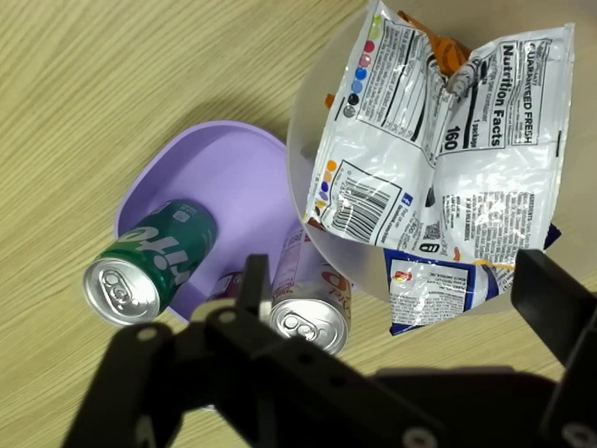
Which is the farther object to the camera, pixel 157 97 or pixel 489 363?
pixel 489 363

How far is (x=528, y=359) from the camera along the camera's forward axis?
0.402 m

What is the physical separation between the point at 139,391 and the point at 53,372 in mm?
498

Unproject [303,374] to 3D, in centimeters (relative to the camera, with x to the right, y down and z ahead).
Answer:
(0.1, 2.8, 8.5)

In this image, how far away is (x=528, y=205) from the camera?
213mm

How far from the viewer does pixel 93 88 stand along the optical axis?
0.355 meters

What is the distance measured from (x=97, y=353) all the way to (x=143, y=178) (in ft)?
0.765

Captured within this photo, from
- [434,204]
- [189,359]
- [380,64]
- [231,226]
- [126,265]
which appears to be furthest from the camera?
[231,226]

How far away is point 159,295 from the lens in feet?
0.963

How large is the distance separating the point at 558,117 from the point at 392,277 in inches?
5.00

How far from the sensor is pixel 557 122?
0.198m

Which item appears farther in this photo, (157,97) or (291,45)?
(157,97)

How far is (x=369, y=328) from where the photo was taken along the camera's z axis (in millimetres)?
414

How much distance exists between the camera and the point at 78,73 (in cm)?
35.2

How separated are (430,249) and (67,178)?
31.7 centimetres

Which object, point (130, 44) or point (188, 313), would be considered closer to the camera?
point (130, 44)

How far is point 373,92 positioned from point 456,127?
0.141 feet

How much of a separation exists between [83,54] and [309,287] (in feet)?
0.806

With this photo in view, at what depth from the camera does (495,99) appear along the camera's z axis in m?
0.206

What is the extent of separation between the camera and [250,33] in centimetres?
31.9

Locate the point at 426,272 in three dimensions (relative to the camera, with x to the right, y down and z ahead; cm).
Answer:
(7.6, 2.8, 26.7)

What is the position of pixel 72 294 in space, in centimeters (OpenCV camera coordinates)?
(-22.2, 6.9, 45.0)

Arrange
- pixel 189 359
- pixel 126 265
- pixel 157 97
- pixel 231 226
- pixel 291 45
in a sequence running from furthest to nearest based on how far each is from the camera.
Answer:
pixel 231 226
pixel 157 97
pixel 291 45
pixel 126 265
pixel 189 359
